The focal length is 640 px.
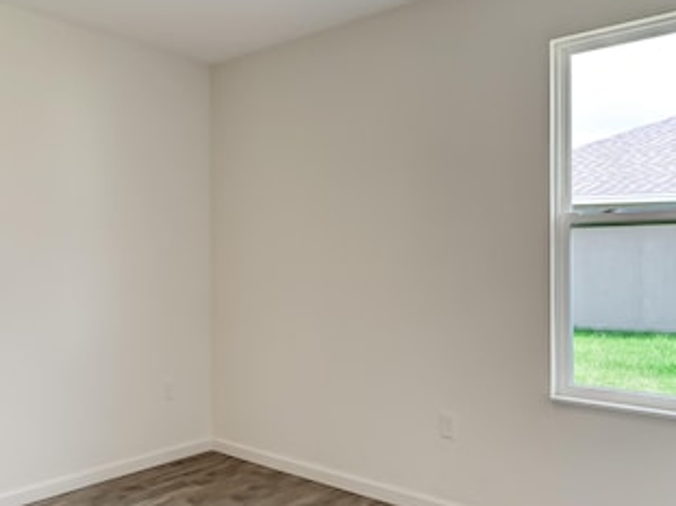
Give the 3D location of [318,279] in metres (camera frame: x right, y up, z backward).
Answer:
(-0.13, -0.15, -3.69)

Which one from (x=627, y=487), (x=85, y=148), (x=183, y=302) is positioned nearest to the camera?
(x=627, y=487)

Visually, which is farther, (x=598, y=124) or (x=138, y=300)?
(x=138, y=300)

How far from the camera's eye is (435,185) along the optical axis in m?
3.26

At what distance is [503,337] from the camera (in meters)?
3.06

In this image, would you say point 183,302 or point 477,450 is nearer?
point 477,450

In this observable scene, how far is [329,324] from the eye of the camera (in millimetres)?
3645

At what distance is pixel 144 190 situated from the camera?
3719 mm

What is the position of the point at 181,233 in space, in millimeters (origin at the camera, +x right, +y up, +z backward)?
(-1002, 125, -3961)

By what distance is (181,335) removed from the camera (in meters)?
3.96

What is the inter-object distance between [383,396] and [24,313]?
75.3 inches

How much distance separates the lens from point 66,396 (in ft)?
10.7

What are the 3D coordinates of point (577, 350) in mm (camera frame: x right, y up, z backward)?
(986, -417, -2942)

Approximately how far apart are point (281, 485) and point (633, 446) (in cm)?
176

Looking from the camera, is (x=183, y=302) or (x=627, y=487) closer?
(x=627, y=487)

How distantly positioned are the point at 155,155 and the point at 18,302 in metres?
1.25

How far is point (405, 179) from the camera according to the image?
11.0ft

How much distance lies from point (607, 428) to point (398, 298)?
107cm

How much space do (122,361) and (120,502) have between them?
2.60 ft

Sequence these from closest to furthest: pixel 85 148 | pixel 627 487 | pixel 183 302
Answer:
pixel 627 487, pixel 85 148, pixel 183 302

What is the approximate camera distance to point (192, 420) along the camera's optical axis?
4.03 m

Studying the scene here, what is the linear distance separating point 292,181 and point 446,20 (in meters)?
1.19

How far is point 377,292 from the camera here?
11.3 feet
